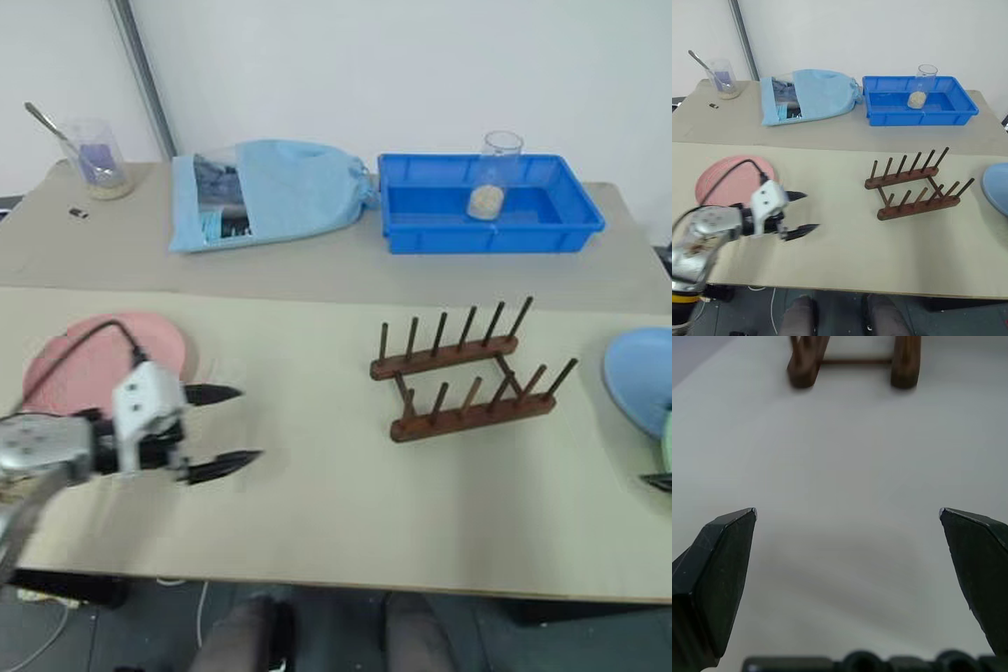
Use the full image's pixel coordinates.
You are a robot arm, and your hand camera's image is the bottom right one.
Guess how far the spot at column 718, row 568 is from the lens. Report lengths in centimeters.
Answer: 6.7 cm
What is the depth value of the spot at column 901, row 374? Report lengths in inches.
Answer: 9.8 in
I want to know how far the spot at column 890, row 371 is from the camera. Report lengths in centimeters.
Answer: 27.7 cm
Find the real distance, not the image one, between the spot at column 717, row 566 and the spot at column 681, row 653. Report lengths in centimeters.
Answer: 2.0 cm
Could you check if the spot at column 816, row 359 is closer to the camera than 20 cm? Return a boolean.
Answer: false
